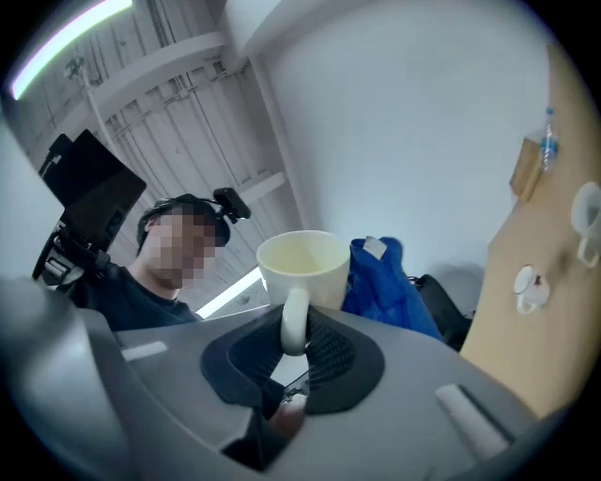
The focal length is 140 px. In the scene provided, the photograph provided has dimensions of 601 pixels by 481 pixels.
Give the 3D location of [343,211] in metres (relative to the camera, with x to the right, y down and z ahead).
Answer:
(0.438, -0.254, 1.384)

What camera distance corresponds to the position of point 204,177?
4.548 feet

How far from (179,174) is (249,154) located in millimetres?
844

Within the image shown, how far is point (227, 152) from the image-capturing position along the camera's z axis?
139.7cm

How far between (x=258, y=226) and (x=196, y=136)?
140.0 cm

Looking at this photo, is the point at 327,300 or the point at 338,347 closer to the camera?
the point at 338,347

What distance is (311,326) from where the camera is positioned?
0.276 feet

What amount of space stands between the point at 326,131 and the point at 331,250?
1.158 m

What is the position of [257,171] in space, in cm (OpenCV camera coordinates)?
(-54.7, -85.7, 171.7)

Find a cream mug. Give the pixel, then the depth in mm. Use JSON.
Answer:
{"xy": [302, 268], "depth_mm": 138}

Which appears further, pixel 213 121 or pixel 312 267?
pixel 213 121

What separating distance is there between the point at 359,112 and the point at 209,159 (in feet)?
5.040

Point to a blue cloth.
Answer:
[384,283]

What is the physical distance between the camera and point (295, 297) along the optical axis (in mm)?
98

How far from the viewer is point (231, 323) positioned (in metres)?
0.069

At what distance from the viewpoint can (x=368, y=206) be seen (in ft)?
3.598

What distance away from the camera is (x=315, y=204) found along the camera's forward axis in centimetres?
168.0

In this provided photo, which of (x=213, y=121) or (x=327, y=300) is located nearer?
(x=327, y=300)

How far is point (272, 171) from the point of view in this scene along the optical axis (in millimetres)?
1736
